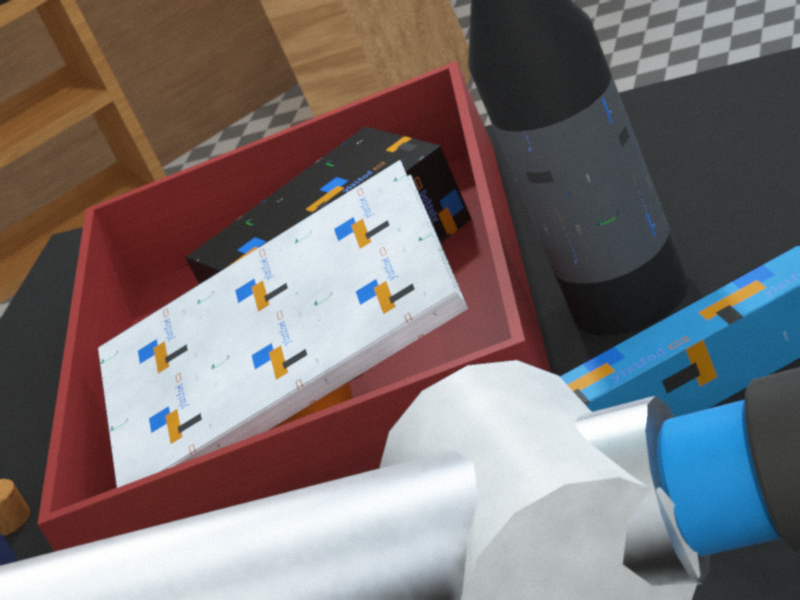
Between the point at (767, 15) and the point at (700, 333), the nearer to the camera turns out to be the point at (700, 333).
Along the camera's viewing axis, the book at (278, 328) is 119 centimeters out.
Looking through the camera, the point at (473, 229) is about 137 centimeters away.
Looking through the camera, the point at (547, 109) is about 111 centimeters away.
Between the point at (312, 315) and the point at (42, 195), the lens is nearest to the point at (312, 315).
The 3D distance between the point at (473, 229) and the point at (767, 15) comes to 235 centimeters.
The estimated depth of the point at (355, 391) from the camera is 125 centimeters.
